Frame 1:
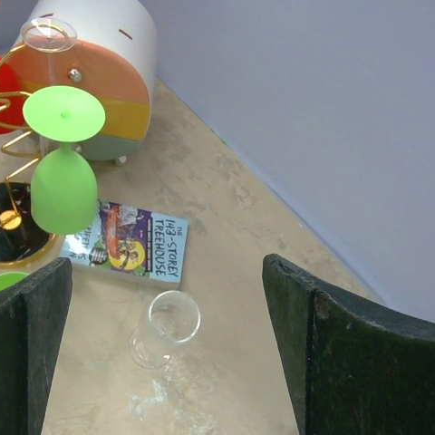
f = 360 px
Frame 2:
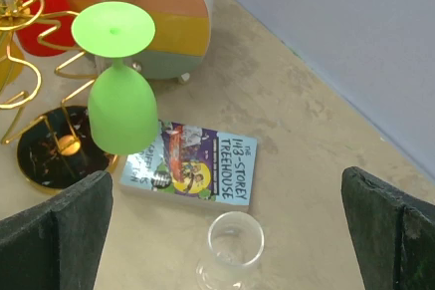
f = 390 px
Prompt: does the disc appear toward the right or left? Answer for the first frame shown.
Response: left

